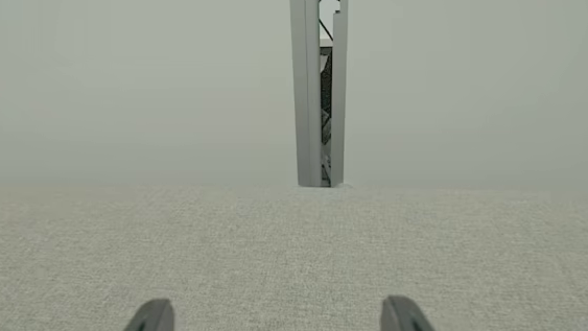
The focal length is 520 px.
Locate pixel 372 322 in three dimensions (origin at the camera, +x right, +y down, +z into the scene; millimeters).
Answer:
(42, 84, 269)

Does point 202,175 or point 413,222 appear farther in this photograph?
point 202,175

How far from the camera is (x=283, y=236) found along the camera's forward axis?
0.358m

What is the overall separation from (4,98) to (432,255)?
0.653 meters

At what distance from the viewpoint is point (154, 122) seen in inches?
28.39

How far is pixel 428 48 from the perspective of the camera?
2.108 ft

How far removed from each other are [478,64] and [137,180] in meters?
0.487

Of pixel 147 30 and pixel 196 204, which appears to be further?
pixel 147 30

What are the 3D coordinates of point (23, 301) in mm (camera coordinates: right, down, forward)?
(-161, 81, 292)

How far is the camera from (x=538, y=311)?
0.278 m

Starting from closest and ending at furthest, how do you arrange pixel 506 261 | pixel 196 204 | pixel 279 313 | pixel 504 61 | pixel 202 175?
pixel 279 313, pixel 506 261, pixel 196 204, pixel 504 61, pixel 202 175

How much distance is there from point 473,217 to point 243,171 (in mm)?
410

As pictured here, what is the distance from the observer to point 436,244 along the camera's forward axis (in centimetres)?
34.6

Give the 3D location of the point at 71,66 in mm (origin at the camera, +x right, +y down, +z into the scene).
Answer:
(-299, -132, 698)

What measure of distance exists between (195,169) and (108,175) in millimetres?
136

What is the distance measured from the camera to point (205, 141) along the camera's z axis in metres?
0.728

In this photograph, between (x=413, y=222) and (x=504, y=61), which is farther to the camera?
(x=504, y=61)

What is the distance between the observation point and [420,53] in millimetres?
646

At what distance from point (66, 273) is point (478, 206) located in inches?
11.98

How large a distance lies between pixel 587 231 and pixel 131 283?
0.312m

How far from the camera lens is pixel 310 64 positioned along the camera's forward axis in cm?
66.6

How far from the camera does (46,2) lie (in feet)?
2.185

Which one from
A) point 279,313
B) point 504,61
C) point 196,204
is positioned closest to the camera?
point 279,313
